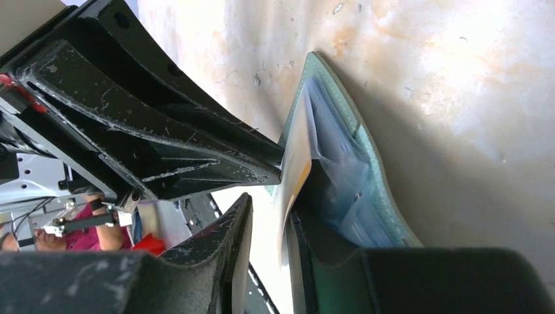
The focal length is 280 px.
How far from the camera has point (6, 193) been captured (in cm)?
33.8

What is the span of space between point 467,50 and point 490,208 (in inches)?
1.91

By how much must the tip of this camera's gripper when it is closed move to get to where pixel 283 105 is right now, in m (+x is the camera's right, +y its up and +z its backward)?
(0.008, 0.053, -0.025)

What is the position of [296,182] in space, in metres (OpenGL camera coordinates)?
(0.009, -0.011, -0.133)

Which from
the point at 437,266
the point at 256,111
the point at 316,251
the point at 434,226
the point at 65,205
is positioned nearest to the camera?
the point at 437,266

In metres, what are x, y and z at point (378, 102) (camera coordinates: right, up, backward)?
(0.041, 0.023, -0.114)

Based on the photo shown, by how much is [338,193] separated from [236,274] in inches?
2.12

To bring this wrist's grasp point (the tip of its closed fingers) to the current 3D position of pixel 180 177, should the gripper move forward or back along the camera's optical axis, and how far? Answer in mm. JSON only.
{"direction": "forward", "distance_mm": 28}

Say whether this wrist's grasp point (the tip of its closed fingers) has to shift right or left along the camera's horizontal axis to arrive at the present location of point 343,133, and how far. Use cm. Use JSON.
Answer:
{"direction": "right", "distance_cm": 3.1}

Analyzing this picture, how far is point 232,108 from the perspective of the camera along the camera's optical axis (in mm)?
240

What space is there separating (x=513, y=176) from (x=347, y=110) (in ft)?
0.197

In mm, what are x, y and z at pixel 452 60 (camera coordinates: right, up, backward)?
(55, 31, -88)

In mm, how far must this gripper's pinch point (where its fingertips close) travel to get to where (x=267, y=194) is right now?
65

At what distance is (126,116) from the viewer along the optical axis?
128 millimetres

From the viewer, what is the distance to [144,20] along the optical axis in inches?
20.83

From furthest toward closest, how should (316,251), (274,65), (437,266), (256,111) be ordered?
(256,111), (274,65), (316,251), (437,266)

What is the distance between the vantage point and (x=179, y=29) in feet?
1.107

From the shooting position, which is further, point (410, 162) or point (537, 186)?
point (410, 162)

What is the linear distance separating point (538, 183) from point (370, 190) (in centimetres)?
4.9

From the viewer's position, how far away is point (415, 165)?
10.5cm

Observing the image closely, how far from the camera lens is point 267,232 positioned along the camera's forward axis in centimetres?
22.5

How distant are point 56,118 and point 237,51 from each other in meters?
0.129

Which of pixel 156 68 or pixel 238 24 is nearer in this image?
pixel 156 68

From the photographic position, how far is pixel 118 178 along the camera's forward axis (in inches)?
6.46

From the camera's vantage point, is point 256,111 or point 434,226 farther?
point 256,111

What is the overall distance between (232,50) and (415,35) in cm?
15.8

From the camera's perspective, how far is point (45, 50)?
11.2 cm
